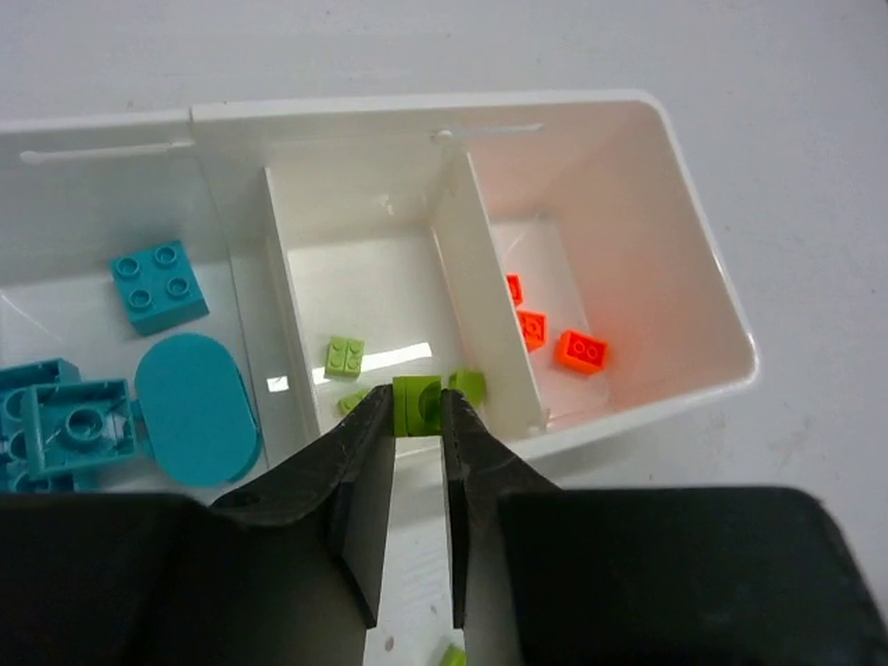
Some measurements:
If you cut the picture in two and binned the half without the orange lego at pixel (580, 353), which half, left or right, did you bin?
left
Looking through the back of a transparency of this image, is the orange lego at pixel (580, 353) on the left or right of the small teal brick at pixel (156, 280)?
left
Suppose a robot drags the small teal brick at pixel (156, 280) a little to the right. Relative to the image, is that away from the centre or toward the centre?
toward the centre
